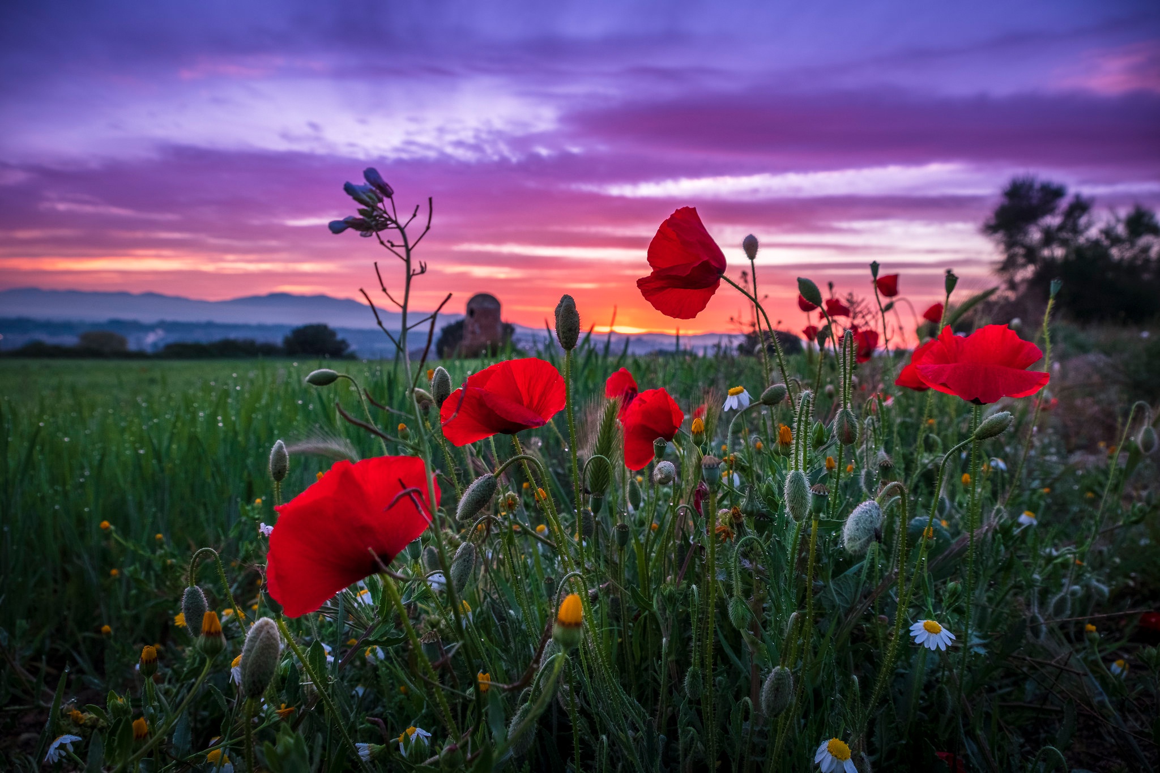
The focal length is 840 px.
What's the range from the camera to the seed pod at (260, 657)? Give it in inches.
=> 9.4 inches
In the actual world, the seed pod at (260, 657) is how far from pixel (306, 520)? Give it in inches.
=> 1.6 inches
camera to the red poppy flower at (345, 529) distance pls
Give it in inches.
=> 9.8 inches
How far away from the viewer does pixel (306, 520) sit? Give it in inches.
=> 9.7 inches
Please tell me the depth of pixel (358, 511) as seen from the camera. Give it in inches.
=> 9.8 inches
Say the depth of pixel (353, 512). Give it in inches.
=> 9.8 inches
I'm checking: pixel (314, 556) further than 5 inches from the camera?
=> Yes
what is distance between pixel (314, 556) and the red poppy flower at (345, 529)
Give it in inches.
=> 0.5 inches
